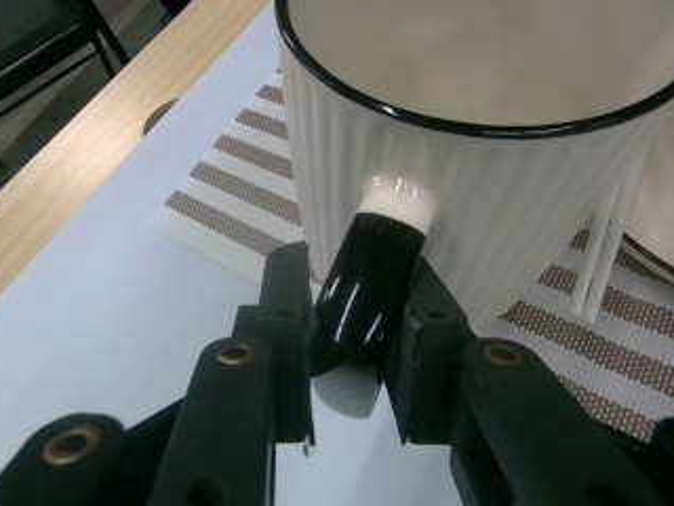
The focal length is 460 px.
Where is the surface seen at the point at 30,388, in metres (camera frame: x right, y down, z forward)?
(-0.147, 0.065, 0.206)

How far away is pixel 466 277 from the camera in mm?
98

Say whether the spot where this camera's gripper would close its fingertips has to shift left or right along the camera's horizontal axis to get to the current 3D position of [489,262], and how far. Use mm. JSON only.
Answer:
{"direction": "right", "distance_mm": 31}

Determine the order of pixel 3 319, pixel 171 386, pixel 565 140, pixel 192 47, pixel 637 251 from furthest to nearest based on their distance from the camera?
pixel 192 47 → pixel 3 319 → pixel 171 386 → pixel 637 251 → pixel 565 140

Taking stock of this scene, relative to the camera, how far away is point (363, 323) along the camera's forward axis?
0.239ft

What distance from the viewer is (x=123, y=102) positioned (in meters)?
0.329

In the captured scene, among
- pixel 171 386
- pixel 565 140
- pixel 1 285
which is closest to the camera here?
pixel 565 140

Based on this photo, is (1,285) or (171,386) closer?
(171,386)

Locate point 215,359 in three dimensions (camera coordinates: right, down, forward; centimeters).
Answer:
(-1.8, 1.6, 6.6)

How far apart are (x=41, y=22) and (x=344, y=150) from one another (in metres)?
1.091

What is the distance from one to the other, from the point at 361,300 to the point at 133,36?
175.9cm

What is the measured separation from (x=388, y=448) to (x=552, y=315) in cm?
8.7

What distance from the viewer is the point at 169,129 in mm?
280

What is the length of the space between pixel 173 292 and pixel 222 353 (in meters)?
0.169

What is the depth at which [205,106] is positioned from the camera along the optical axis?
285 mm

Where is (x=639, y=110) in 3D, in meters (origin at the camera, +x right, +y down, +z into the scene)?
(0.050, -0.024, 0.081)

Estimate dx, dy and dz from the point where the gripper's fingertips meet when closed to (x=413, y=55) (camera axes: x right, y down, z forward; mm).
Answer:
(23, -65, 22)

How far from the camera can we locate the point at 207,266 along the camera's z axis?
0.228 meters

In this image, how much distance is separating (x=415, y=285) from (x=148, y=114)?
0.299 meters

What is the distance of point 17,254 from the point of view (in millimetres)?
270

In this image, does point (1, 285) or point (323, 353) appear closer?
point (323, 353)

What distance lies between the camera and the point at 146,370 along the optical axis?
0.206 meters

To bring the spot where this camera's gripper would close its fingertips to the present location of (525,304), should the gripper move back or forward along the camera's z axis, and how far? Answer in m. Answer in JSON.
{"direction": "forward", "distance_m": 0.085}

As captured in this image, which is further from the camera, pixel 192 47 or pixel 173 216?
pixel 192 47

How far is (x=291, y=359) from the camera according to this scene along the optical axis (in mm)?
72

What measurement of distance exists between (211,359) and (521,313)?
0.163m

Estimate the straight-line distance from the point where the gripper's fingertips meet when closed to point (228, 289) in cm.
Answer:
11.9
